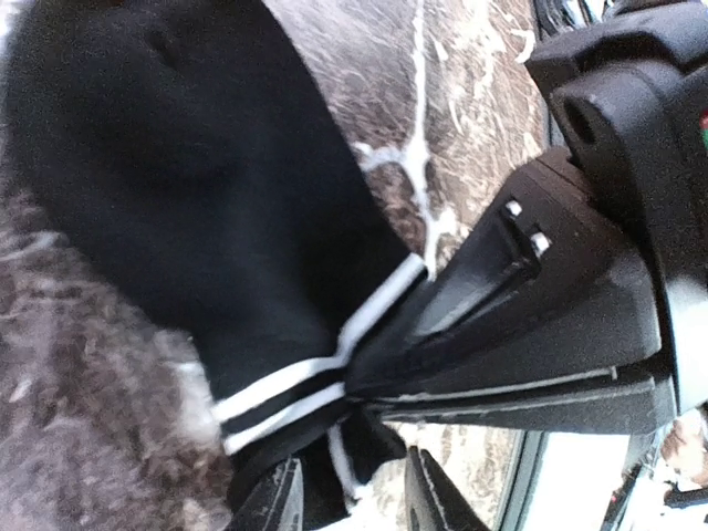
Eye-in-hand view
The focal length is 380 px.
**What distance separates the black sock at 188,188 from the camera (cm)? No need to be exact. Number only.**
8

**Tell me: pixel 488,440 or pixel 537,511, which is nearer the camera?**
pixel 488,440

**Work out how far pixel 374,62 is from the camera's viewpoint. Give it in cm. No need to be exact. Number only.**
12

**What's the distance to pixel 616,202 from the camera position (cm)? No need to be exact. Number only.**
5

